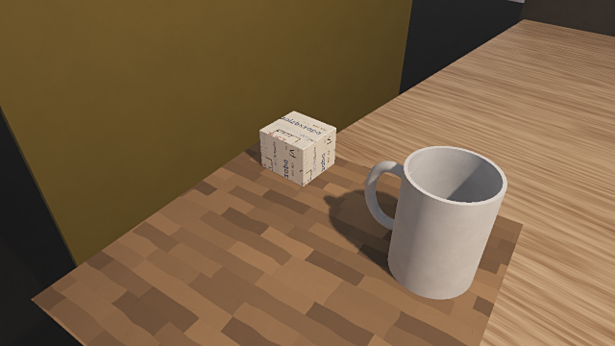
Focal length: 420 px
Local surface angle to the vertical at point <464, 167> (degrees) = 0
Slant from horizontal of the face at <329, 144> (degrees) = 90
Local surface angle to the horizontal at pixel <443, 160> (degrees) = 90
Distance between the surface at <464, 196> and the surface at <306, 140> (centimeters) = 17
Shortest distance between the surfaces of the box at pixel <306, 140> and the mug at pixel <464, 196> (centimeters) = 9
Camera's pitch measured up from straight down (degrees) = 54
